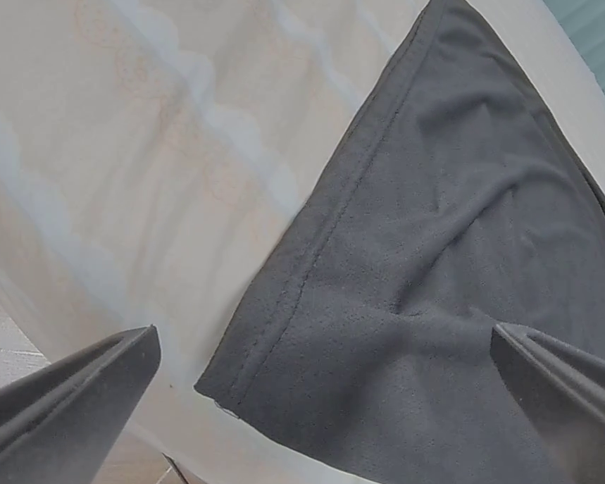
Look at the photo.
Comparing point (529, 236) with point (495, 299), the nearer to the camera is point (495, 299).
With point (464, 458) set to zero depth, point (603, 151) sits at 0.39 m.
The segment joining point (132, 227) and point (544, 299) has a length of 0.26 m.
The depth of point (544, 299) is 0.24 m.
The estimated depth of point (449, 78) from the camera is 0.24 m.
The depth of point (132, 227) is 0.12 m.
